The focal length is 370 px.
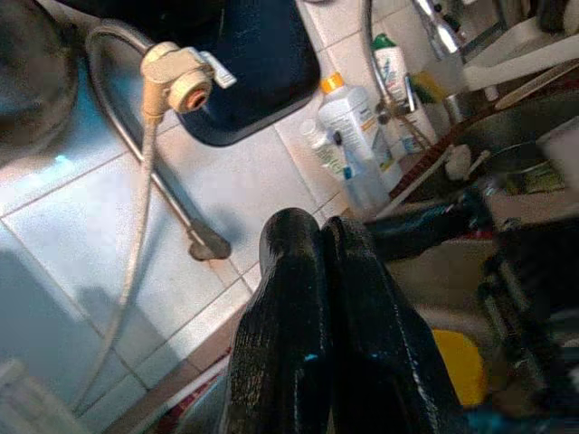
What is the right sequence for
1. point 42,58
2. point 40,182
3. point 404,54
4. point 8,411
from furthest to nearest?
point 404,54, point 40,182, point 42,58, point 8,411

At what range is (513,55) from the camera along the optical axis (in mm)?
766

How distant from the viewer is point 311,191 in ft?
2.120

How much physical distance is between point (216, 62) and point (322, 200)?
0.365 meters

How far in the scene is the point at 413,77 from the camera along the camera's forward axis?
0.697m

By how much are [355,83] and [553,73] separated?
0.392 metres

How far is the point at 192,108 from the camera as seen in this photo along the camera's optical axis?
325 millimetres

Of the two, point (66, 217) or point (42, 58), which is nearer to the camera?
point (42, 58)

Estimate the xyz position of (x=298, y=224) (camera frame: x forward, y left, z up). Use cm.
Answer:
(9.0, -0.1, -0.2)

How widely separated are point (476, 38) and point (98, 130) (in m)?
0.876

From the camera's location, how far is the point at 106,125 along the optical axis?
45.3 cm

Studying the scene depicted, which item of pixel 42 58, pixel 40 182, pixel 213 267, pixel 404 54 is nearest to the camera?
pixel 42 58

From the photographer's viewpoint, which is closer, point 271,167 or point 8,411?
point 8,411

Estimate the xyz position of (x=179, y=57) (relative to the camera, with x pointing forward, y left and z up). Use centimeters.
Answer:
(30.7, 9.7, 13.6)

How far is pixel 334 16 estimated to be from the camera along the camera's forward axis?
0.684 meters

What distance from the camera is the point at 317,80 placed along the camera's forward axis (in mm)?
603

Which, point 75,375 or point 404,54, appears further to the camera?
point 404,54

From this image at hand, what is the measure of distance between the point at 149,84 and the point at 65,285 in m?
0.273

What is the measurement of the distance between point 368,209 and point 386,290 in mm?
530

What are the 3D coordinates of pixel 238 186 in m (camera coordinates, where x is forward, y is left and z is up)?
(0.560, 0.086, 0.046)

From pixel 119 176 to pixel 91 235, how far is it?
0.264 feet

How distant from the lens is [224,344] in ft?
1.567

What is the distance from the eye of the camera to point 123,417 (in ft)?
1.450
